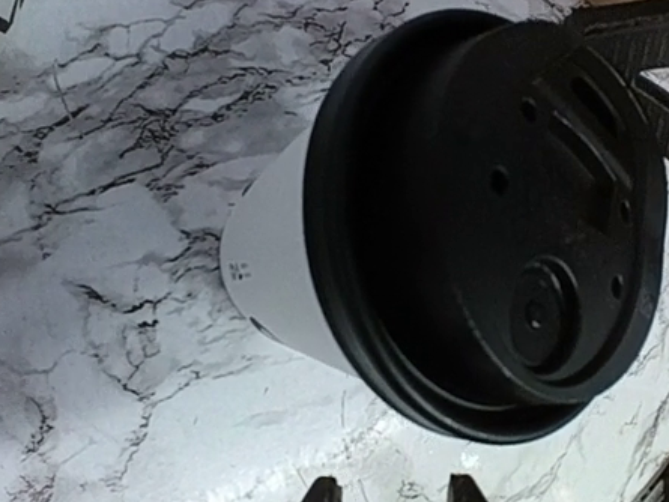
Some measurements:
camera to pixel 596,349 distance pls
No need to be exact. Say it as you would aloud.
Three inches.
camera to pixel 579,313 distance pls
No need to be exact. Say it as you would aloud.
Three inches.
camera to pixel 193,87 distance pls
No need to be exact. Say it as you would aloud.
Seven inches.
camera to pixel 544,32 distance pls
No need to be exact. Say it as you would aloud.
Three inches.
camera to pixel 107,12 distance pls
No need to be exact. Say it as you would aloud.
Six inches.
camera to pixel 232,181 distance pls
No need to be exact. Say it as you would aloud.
Seven inches.
